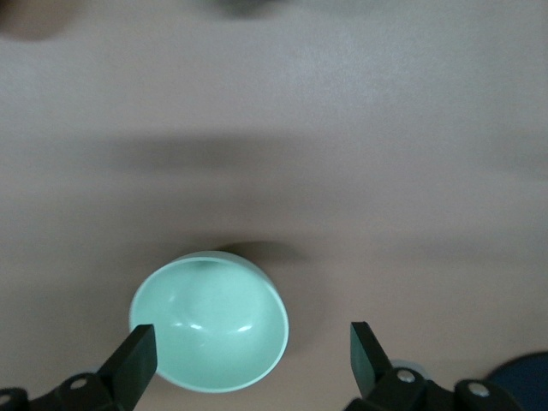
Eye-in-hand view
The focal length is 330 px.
- The larger mint-green bowl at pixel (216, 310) sits on which side of the fingers, left or right? Use a full sentence.
- To center on the larger mint-green bowl, the arm must translate left.
- Find the distance between the larger mint-green bowl and the camera. Use a full sentence.
- The larger mint-green bowl is at a depth of 32.9 cm.
